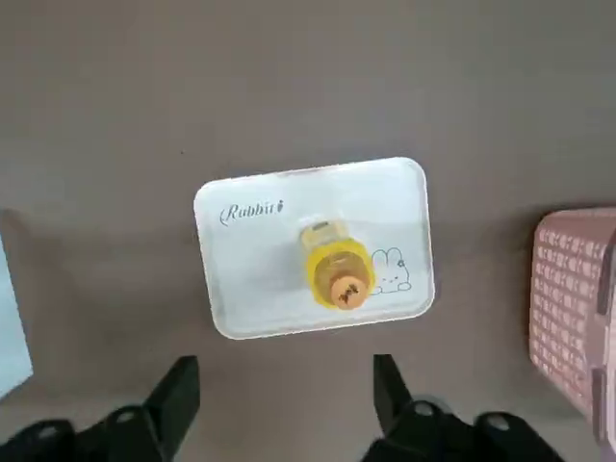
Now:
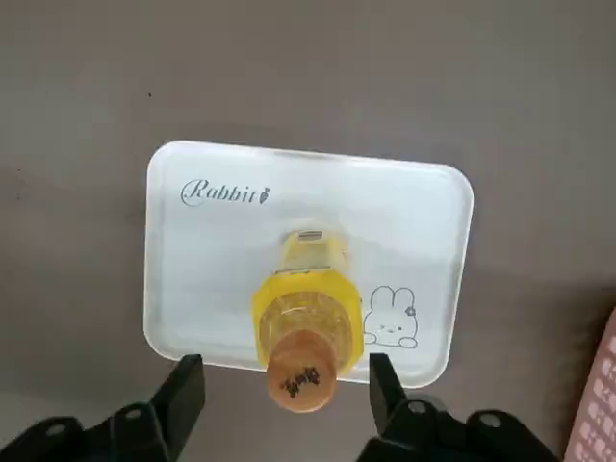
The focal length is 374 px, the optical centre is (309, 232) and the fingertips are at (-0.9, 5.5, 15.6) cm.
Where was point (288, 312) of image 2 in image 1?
[331, 264]
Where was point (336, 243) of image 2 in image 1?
[339, 226]
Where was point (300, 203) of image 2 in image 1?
[307, 205]
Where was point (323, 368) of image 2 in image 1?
[361, 283]
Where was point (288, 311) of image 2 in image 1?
[331, 263]
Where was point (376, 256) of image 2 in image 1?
[368, 231]
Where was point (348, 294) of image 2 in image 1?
[362, 250]
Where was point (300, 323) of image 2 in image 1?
[340, 268]
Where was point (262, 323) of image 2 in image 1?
[316, 274]
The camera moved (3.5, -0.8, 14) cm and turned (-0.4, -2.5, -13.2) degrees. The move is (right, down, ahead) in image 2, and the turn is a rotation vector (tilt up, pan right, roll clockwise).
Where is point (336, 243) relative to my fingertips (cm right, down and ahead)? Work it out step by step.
In image 1: (339, 226)
Lens distortion: small
Corrected for the turn = (339, 226) rotated by (0.4, 2.5, 13.2) degrees = (356, 232)
Shift in x = 356 - 336 = 20 px
Pixels from centre = 356 - 309 = 47 px
Depth = (focal length × move right - pixels from centre × move ahead) / shift = (374 × 3.5 - 47 × 14) / 20 = (1309 - 658) / 20 = 651 / 20 = 32.5 cm
Right of the camera = (x - centre x) × depth / focal length = (336 - 309) × 32.5 / 374 = 2.3 cm
Down from the camera = (y - centre y) × depth / focal length = (243 - 232) × 32.5 / 374 = 1.0 cm
From the fingertips = (right, down, depth) - fingertips = (2.3, 1.0, 32.5) - (-0.9, 5.5, 15.6) = (3.2, -4.5, 16.9) cm
Between the fingers? no
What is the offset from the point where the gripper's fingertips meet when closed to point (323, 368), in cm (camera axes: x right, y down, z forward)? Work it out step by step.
In image 1: (361, 283)
Lens distortion: small
Corrected for the turn = (361, 283) rotated by (0.4, 2.5, 13.2) degrees = (365, 293)
Shift in y = 293 - 368 = -75 px
Pixels from centre = 293 - 232 = 61 px
Depth = (focal length × move down - pixels from centre × move ahead) / shift = (374 × (-0.8) - 61 × 14) / (-75) = (-299.2 - 854) / (-75) = -1153.2 / (-75) = 15.4 cm
Right of the camera = (x - centre x) × depth / focal length = (323 - 309) × 15.4 / 374 = 0.6 cm
Down from the camera = (y - centre y) × depth / focal length = (368 - 232) × 15.4 / 374 = 5.6 cm
From the fingertips = (right, down, depth) - fingertips = (0.6, 5.6, 15.4) - (-0.9, 5.5, 15.6) = (1.5, 0.1, -0.2) cm
Between the fingers? yes
